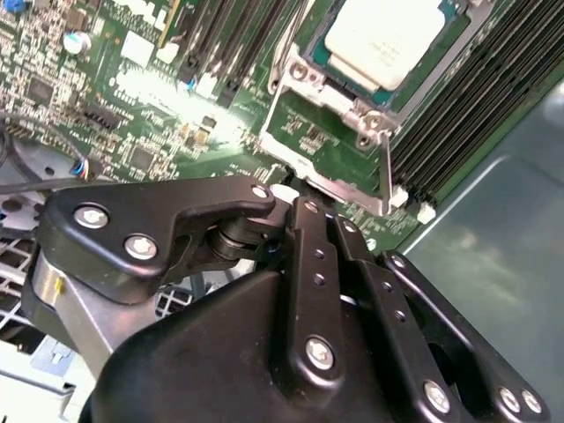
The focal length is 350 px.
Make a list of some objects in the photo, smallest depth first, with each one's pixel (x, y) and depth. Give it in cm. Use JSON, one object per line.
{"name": "black memory slot", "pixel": [191, 24], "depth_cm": 15.7}
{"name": "silver cylindrical capacitor", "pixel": [77, 43], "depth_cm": 16.1}
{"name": "black memory slot", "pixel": [199, 55], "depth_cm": 16.2}
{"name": "black memory slot", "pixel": [226, 54], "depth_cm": 16.5}
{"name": "metal CPU socket bracket", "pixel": [296, 75], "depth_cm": 16.9}
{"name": "black memory slot", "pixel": [243, 66], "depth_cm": 17.0}
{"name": "black memory slot", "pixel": [435, 114], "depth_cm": 17.9}
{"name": "black memory slot", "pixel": [449, 140], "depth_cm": 18.6}
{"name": "green circuit board", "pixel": [166, 129], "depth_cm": 18.9}
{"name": "black cable", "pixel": [66, 182], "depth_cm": 19.0}

